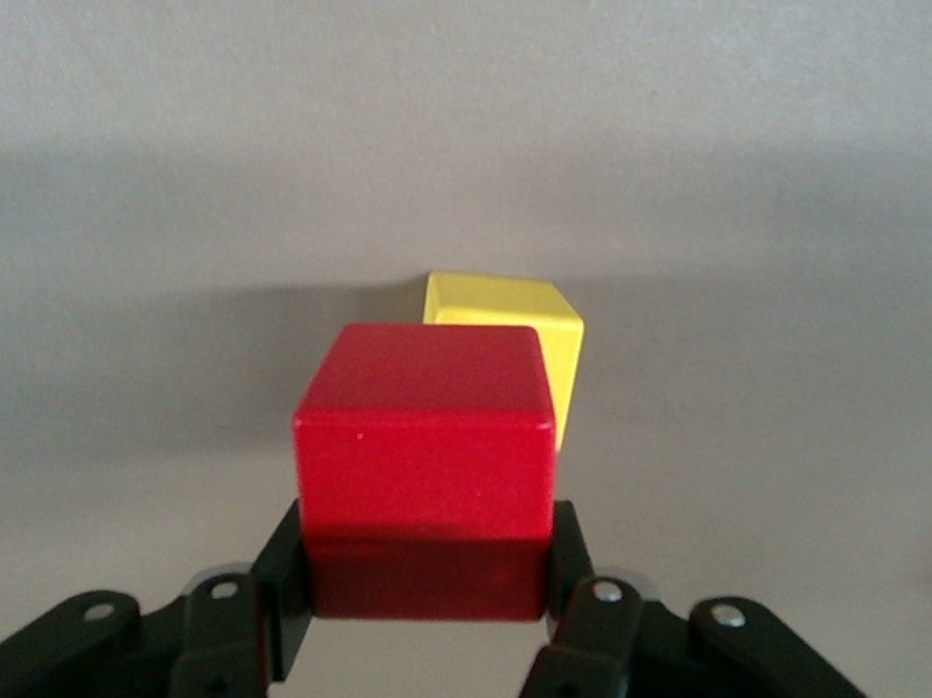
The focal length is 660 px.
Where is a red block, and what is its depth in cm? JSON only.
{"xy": [422, 459], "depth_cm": 12.3}
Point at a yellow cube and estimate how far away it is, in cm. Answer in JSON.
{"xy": [511, 300], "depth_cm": 23.0}
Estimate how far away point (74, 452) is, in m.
0.265
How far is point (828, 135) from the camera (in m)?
0.255
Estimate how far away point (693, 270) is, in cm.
26.6
